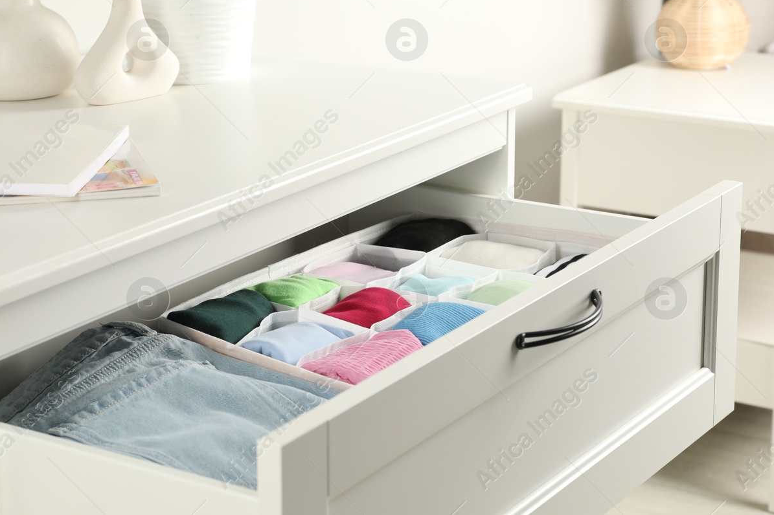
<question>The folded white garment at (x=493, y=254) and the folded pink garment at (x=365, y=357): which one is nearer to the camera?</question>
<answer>The folded pink garment</answer>
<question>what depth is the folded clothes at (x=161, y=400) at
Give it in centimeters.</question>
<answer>Roughly 136 centimeters</answer>
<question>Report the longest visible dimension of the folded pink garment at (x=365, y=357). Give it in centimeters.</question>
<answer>Roughly 10 centimeters</answer>
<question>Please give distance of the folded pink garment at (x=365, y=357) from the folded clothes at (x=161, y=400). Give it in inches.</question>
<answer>Roughly 8 inches</answer>
